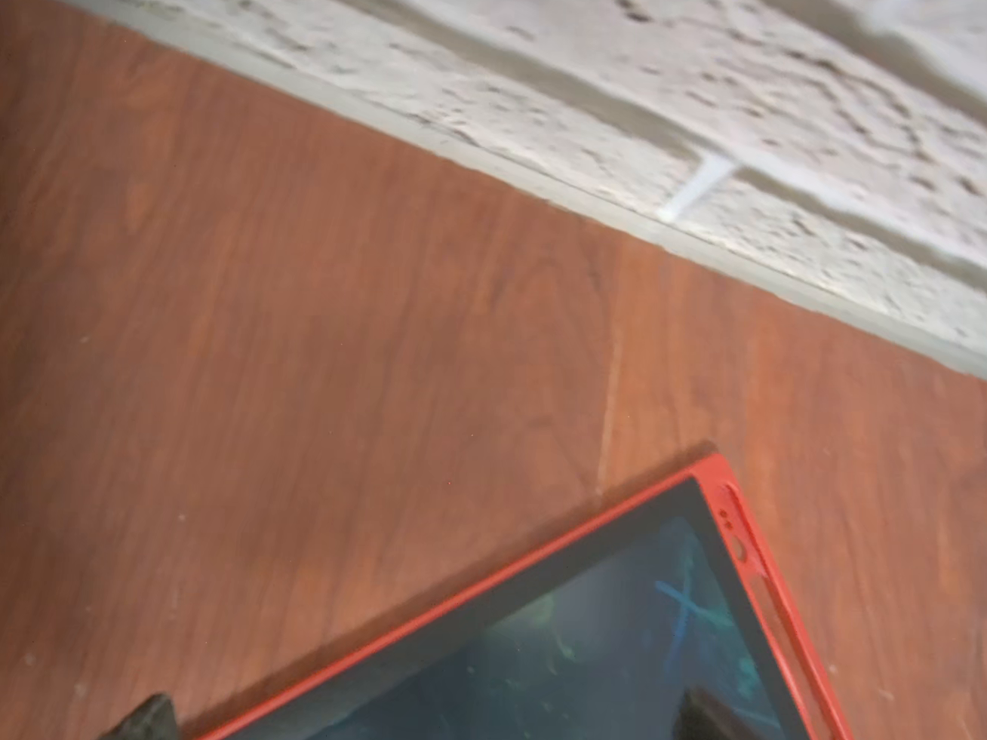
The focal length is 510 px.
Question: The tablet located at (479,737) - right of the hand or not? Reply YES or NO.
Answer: YES

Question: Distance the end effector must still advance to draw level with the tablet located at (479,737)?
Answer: around 26 mm

